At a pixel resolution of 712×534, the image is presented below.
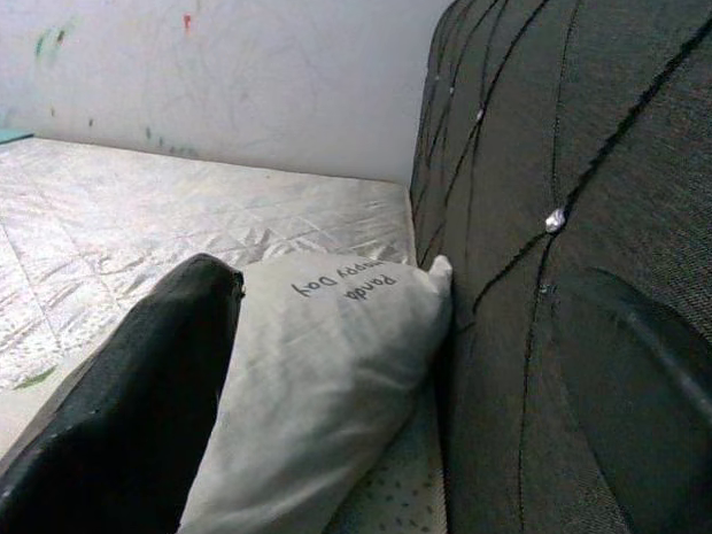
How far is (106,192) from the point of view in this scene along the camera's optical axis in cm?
108.8

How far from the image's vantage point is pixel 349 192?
4.005ft

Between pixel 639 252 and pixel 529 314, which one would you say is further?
pixel 529 314

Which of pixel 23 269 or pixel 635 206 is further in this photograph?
pixel 23 269

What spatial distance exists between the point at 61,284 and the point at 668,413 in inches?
33.43

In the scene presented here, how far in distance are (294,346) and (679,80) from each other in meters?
0.329

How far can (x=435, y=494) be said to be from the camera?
0.464m

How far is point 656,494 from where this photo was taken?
2.69 inches

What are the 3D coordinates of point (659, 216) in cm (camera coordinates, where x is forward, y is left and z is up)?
(19.5, -12.7, 2.1)

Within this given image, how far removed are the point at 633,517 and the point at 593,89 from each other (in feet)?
0.859

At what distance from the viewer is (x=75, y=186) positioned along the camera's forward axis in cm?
109.9

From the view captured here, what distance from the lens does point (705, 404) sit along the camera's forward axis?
0.060 metres

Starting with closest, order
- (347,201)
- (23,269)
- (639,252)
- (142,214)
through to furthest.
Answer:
(639,252) → (23,269) → (142,214) → (347,201)

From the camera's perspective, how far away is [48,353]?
0.607 meters

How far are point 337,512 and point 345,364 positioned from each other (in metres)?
0.129

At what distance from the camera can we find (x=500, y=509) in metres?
0.323

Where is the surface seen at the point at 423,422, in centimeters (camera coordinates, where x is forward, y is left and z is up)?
(52.8, -7.5, -17.4)

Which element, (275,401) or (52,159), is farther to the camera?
(52,159)

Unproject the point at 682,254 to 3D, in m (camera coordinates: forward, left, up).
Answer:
(0.178, -0.125, 0.005)

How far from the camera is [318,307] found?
1.546 ft

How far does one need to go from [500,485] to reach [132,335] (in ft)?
1.069

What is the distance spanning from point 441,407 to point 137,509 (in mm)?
504

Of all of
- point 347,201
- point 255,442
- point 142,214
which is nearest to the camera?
point 255,442
